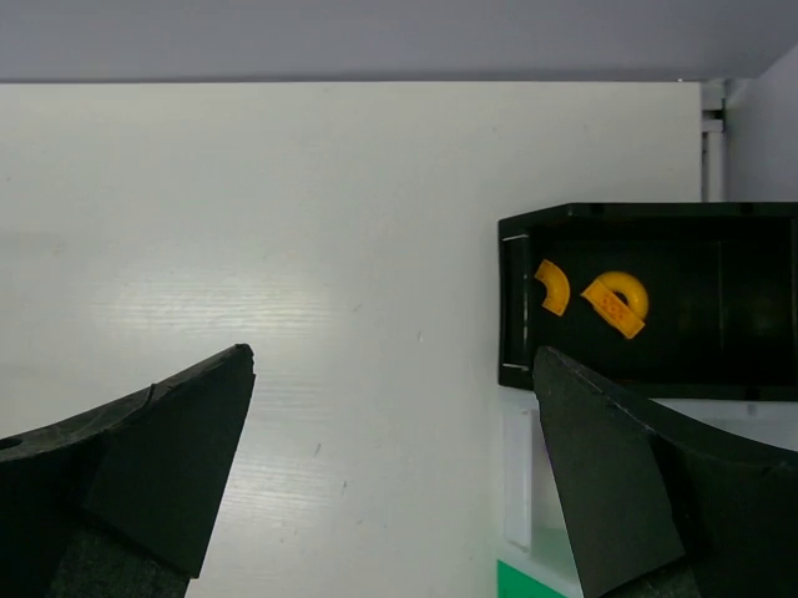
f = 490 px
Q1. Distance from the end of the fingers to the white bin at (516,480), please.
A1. 22.8 cm.

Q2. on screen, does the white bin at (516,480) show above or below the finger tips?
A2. Below.

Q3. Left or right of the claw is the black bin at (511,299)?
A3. Right.

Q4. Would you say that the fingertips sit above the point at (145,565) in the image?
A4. Yes.

